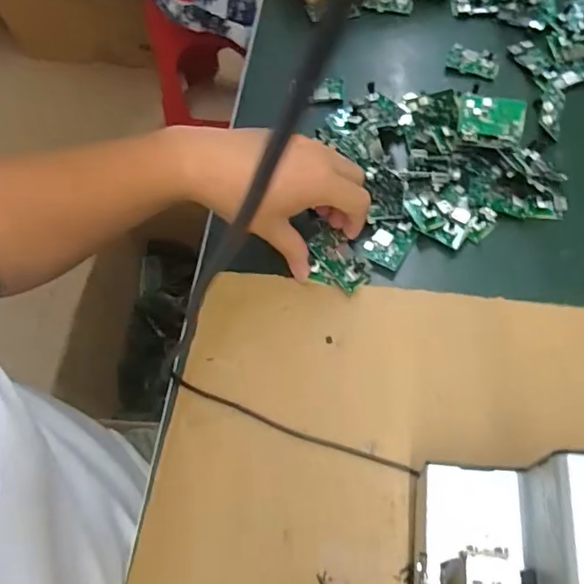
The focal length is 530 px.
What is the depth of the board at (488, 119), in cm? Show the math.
Endpoints: (457, 119), (526, 119)
True size ≈ 6.1 cm
Apparent size = 526 - 457 = 69 px
Distance from the camera = focal length × true size / apparent size = 530 × 6.1 / 69 = 46.9 cm
